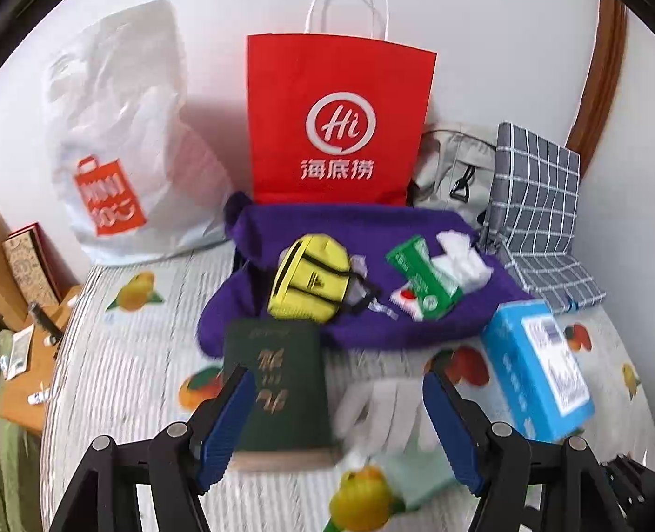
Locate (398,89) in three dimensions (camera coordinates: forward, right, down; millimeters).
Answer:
(300, 85, -224)

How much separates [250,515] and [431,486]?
153mm

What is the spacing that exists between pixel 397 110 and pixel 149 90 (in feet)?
0.941

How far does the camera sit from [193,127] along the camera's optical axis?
39.3cm

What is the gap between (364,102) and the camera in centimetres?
30.8

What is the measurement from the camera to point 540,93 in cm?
40.1

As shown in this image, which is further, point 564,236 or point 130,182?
point 564,236

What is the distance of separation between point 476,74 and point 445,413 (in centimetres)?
56.0

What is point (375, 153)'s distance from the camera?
1.185 feet

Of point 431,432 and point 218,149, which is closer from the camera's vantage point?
point 431,432

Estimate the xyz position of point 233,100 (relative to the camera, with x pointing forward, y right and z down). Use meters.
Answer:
(0.378, -0.148, -0.263)

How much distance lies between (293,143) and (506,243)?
346mm

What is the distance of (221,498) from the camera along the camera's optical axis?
0.166 metres

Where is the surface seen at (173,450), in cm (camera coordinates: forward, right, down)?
(5.8, -4.3, 4.9)

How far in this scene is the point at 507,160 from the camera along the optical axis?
333mm

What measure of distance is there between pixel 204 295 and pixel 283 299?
0.364 feet

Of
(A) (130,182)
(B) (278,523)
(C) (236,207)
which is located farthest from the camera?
(C) (236,207)

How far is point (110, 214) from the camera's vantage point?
25.6 cm

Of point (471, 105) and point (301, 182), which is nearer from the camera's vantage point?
point (301, 182)

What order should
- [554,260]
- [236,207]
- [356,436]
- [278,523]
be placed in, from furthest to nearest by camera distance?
1. [554,260]
2. [236,207]
3. [356,436]
4. [278,523]

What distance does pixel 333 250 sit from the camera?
33.5 centimetres

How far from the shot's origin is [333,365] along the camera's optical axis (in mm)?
268

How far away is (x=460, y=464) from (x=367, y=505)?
176mm
